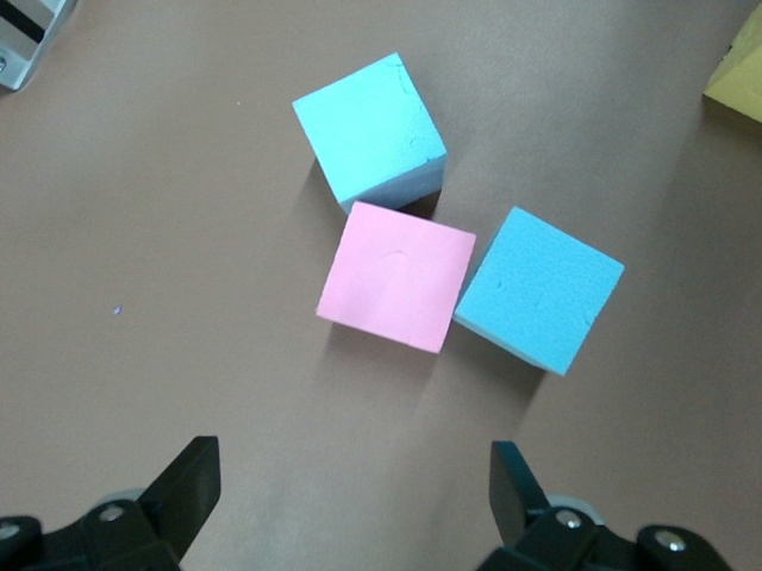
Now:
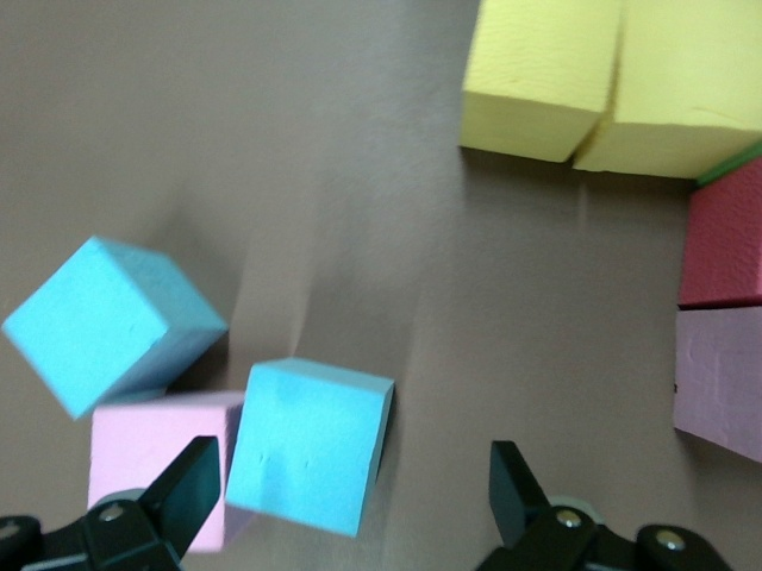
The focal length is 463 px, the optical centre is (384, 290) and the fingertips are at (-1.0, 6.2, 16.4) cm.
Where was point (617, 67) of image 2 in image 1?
out of view
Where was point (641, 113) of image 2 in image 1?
out of view
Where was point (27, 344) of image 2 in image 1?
[309, 127]
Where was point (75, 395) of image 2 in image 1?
[342, 183]
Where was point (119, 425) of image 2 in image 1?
[375, 222]
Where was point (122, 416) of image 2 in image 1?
[380, 215]
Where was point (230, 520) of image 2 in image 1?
[450, 331]
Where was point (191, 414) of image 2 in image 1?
[444, 231]
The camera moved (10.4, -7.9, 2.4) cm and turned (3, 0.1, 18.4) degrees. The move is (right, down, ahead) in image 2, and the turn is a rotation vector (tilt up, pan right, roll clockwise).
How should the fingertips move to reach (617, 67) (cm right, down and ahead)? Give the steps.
Same point in image 1: out of view, so can't triangulate
Depth ≈ 19.5 cm
Right of the camera = (x - centre x) · depth / focal length = (617 - 384) · 19.5 / 463 = 9.8 cm
Down from the camera = (y - centre y) · depth / focal length = (67 - 290) · 19.5 / 463 = -9.4 cm
From the fingertips = (right, down, depth) - fingertips = (9.8, -9.4, 19.5) - (-1.0, 6.2, 16.4) = (10.8, -15.6, 3.1) cm
Would closing now pinch that exact spot? no
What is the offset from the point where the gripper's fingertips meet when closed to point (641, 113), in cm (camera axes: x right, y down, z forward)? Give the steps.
Same point in image 1: out of view, so can't triangulate
Depth ≈ 19.2 cm
Right of the camera ≈ 10.8 cm
Down from the camera ≈ -7.4 cm
From the fingertips = (right, down, depth) - fingertips = (10.8, -7.4, 19.2) - (-1.0, 6.2, 16.4) = (11.8, -13.6, 2.8) cm
Would closing now pinch that exact spot? no
